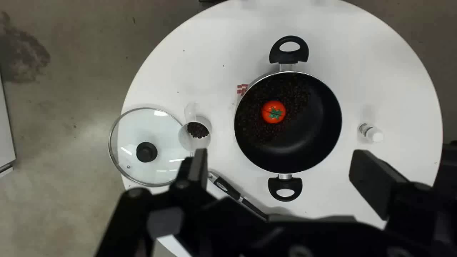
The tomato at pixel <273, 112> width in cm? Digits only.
6.4
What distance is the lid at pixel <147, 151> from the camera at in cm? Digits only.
71.3
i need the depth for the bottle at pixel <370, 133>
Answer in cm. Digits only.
63.1
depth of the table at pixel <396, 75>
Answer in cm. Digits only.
65.4
